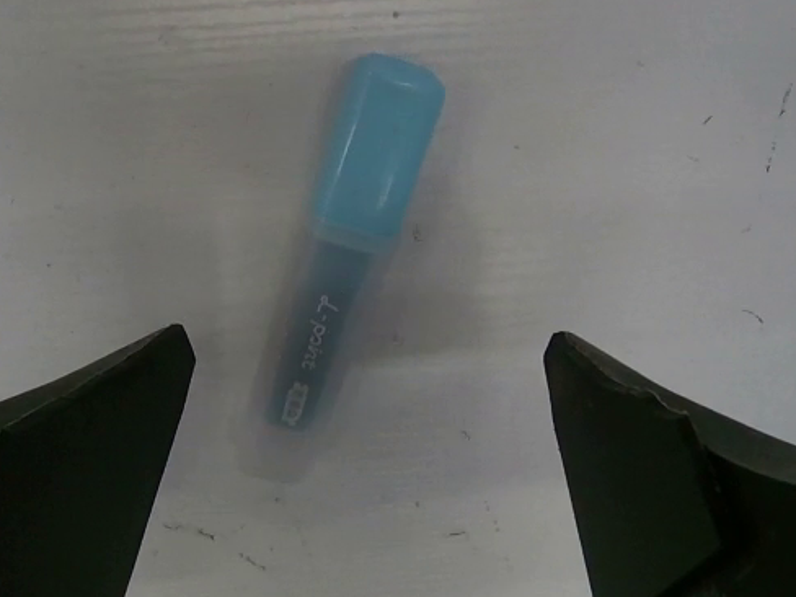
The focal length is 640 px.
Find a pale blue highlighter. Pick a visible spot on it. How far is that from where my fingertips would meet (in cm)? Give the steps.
Where the fingertips would meet: at (366, 346), depth ~ 14.9 cm
Pale blue highlighter: at (387, 118), depth ~ 15.0 cm
Forward = object depth - fingertip depth = 15.0 - 14.9 = 0.1 cm
Right of the fingertips ~ 0.5 cm
Down from the fingertips ~ -5.3 cm
Straight-line distance = sqrt(forward**2 + right**2 + down**2) = sqrt(0.1**2 + 0.5**2 + (-5.3)**2) = 5.3 cm
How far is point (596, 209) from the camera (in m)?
0.182
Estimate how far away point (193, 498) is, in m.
0.191
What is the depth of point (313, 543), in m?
0.202
